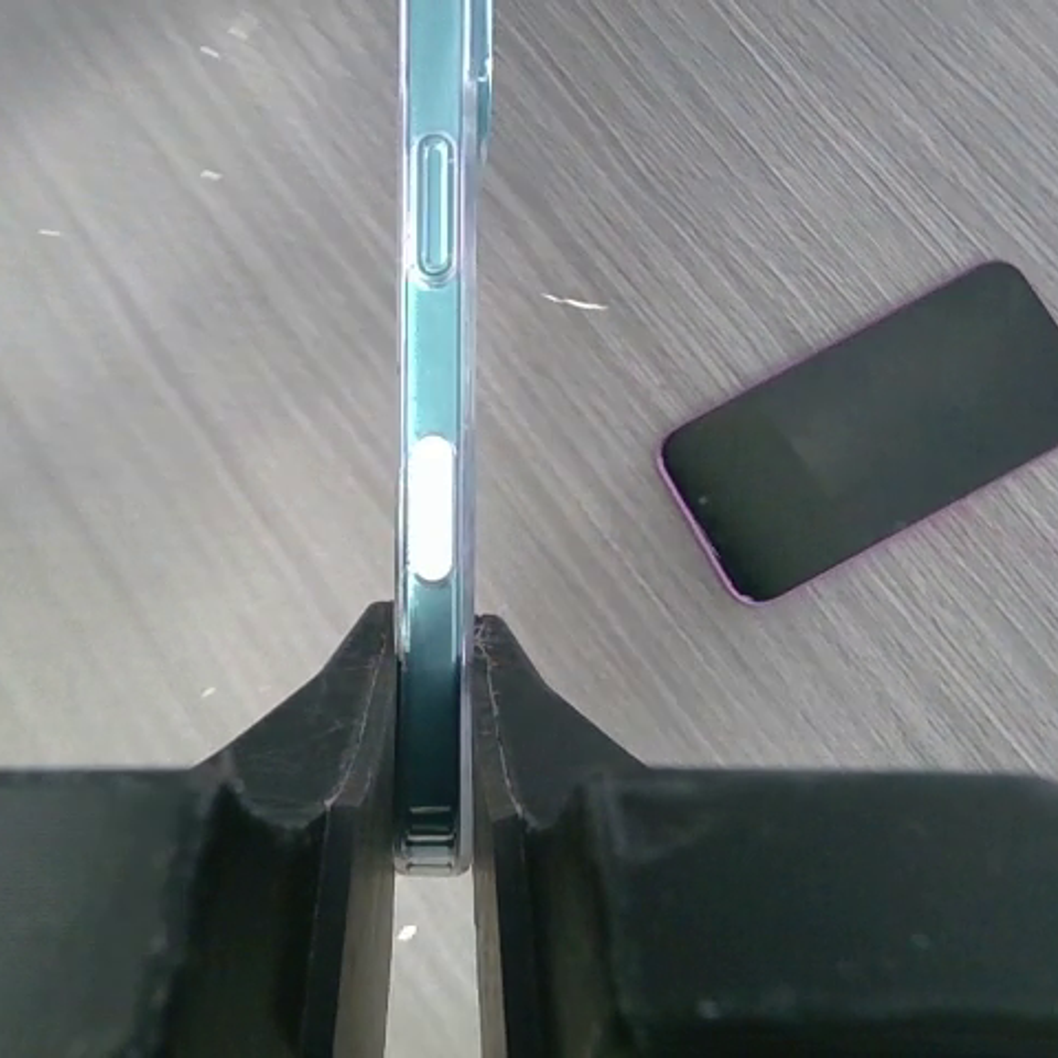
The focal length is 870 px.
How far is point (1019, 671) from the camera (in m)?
0.292
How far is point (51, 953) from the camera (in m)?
0.030
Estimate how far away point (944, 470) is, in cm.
29.5
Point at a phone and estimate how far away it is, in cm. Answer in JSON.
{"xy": [935, 402], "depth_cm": 29.8}
